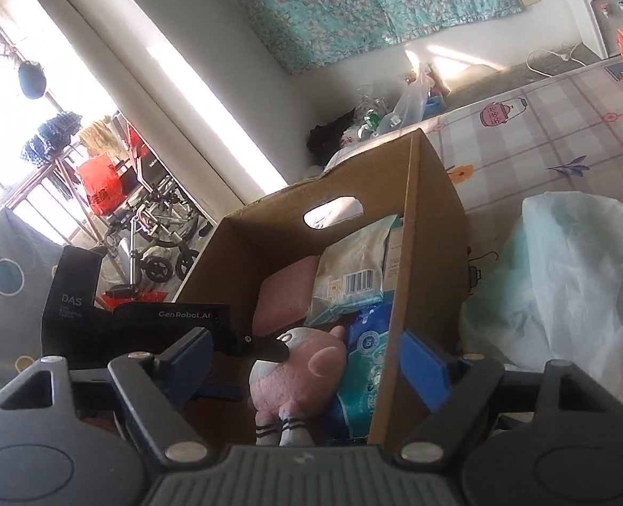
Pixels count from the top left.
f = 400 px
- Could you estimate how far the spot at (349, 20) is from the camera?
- Its depth is about 163 cm.
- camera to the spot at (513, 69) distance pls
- 155 cm from the camera.
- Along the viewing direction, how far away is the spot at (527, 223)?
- Roughly 24 cm.
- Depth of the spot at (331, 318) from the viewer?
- It's about 40 cm away.
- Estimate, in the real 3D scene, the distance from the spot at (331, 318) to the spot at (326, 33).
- I'd say 170 cm.
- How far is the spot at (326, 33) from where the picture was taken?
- The depth is 169 cm.
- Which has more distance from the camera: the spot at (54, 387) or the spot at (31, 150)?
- The spot at (31, 150) is farther.
